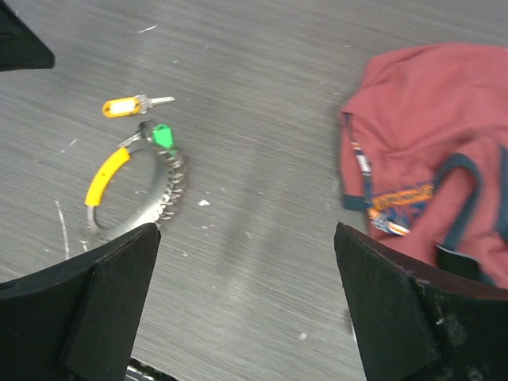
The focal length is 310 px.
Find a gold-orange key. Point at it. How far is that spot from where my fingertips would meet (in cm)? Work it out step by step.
Where the fingertips would meet: at (245, 231), depth ≈ 14.9 cm
Gold-orange key: at (132, 105), depth ≈ 38.2 cm
Ahead = object depth − fingertip depth = 38.2 − 14.9 = 23.3 cm
Right of the fingertips ≈ -14.2 cm
Down from the fingertips ≈ -12.7 cm
Total distance = √(ahead² + right² + down²) = √(23.3² + (-14.2)² + (-12.7)²) = 30.1 cm
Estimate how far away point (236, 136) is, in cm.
37.3
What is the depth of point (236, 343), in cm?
34.0
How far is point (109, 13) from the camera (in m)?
0.41
